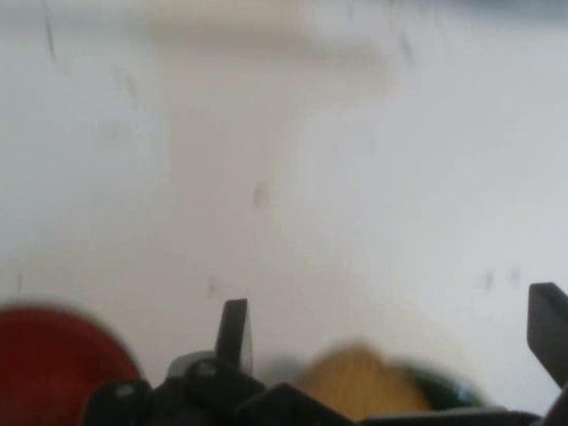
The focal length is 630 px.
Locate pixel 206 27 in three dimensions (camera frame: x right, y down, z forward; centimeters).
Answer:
(-5.9, -14.1, 47.7)

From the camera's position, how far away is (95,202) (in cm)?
44.0

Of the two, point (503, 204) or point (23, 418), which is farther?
point (503, 204)

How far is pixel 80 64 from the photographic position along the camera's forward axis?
459 mm

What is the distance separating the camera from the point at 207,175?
1.490 ft

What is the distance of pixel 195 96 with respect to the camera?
1.526 ft

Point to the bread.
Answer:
[355,380]

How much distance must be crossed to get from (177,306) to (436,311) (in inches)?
7.20

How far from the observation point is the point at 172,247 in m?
0.440

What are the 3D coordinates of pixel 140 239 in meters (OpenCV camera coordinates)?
(-0.100, 0.018, 0.439)

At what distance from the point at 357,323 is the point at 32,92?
0.934 ft

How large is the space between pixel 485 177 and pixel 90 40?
0.312 metres

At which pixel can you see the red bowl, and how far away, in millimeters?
(15, 376), 351 millimeters

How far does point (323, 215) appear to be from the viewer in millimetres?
459

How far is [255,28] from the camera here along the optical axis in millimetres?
482

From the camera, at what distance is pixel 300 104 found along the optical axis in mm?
474

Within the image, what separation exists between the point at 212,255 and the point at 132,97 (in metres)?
0.131

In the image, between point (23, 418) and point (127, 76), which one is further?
point (127, 76)
